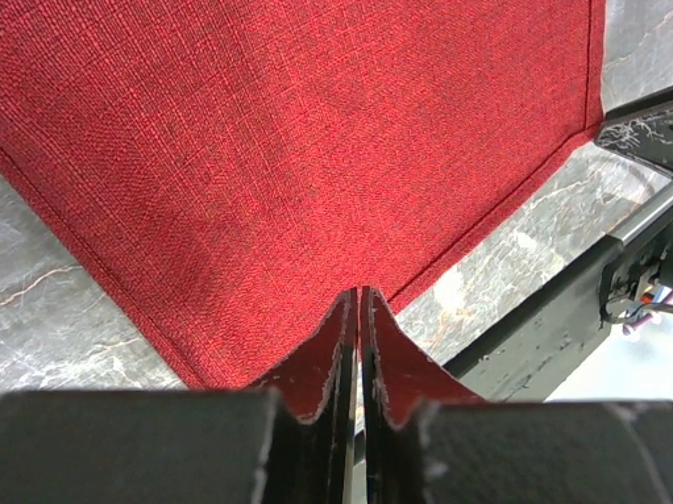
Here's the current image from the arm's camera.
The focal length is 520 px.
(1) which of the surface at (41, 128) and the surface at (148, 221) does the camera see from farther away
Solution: surface at (148, 221)
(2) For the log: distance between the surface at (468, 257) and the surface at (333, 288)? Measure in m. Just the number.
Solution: 0.092
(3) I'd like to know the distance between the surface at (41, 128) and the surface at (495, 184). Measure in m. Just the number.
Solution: 0.200
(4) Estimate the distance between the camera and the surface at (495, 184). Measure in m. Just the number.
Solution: 0.256
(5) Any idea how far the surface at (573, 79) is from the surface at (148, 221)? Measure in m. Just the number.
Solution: 0.226
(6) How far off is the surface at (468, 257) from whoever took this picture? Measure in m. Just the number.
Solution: 0.273
